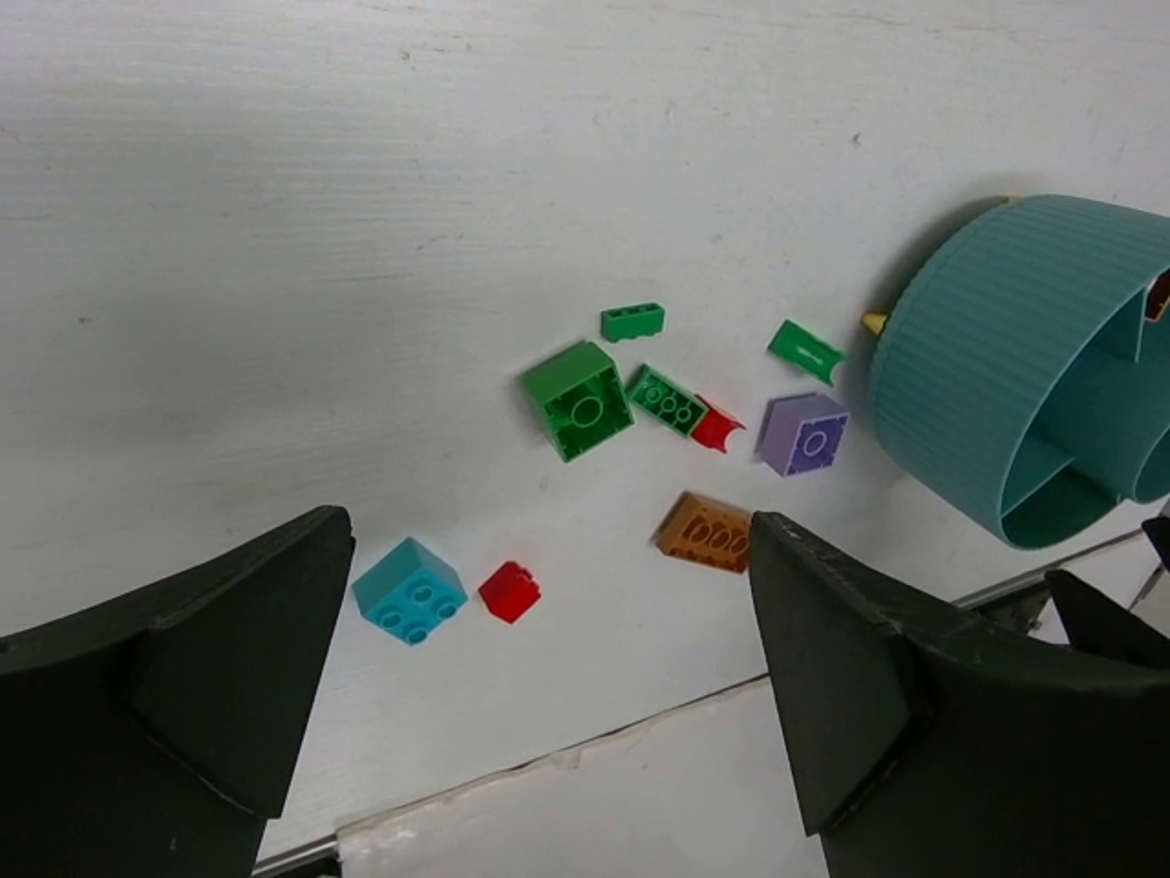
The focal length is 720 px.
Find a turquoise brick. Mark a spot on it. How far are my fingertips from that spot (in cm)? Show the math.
Where the fingertips would meet: at (545, 526), depth ≈ 14.9 cm
Turquoise brick: at (412, 589), depth ≈ 27.9 cm
Ahead = object depth - fingertip depth = 27.9 - 14.9 = 13.0 cm
Right of the fingertips ≈ -5.6 cm
Down from the fingertips ≈ 3.9 cm
Distance = sqrt(ahead^2 + right^2 + down^2) = sqrt(13.0^2 + (-5.6)^2 + 3.9^2) = 14.7 cm
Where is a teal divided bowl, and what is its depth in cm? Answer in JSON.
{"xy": [1021, 370], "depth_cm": 27.3}
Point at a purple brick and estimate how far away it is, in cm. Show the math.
Pixel: (801, 430)
Opposite edges: (787, 475), (814, 393)
Apparent size = sqrt((814 - 787)^2 + (475 - 393)^2) = 86 px
Physical size ≈ 4.1 cm
Depth = focal length * physical size / apparent size = 720 * 4.1 / 86 = 34.3 cm
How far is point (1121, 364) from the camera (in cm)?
29.7
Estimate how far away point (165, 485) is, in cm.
23.6
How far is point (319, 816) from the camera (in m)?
0.363
